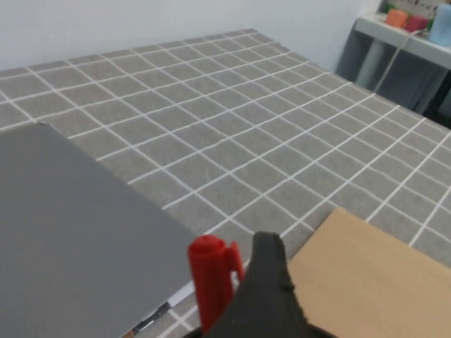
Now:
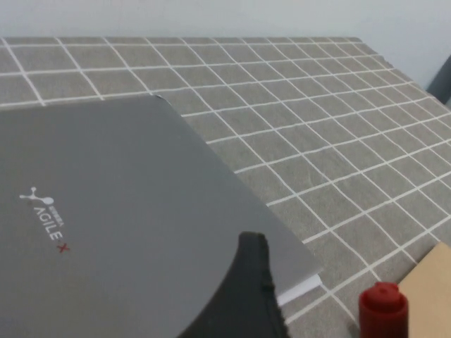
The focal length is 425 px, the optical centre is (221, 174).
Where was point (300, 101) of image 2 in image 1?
[196, 100]
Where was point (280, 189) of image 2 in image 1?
[178, 189]
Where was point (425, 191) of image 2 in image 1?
[323, 163]
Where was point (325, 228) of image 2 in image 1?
[225, 218]
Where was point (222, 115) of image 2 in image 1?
[113, 128]
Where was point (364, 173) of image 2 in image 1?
[262, 157]
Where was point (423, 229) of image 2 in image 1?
[321, 199]
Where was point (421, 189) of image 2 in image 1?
[318, 162]
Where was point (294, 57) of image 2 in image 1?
[188, 58]
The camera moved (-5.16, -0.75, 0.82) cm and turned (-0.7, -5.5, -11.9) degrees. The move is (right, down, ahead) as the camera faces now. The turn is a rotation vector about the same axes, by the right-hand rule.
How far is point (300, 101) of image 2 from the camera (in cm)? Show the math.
Match in image 1: (196, 100)
Lens distortion: small
Without the rotation = (196, 100) rotated by (0.7, 5.5, 11.9) degrees = (253, 95)
Parallax in x = 253 − 300 = -47 px
Pixels from centre = 253 − 221 = 32 px
Depth = (focal length × move right − pixels from centre × move ahead) ÷ parallax = (425 × (-5.16) − 32 × 0.82) ÷ (-47) = (-2193 − 26.24) ÷ (-47) = -2219.24 ÷ (-47) = 47.2 cm
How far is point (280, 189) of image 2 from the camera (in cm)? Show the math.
Match in image 1: (178, 189)
Lens distortion: small
Without the rotation = (178, 189) rotated by (0.7, 5.5, 11.9) degrees = (217, 179)
Parallax in x = 217 − 280 = -63 px
Pixels from centre = 217 − 221 = -4 px
Depth = (focal length × move right − pixels from centre × move ahead) ÷ parallax = (425 × (-5.16) − (-4) × 0.82) ÷ (-63) = (-2193 − (-3.28)) ÷ (-63) = -2189.72 ÷ (-63) = 34.8 cm
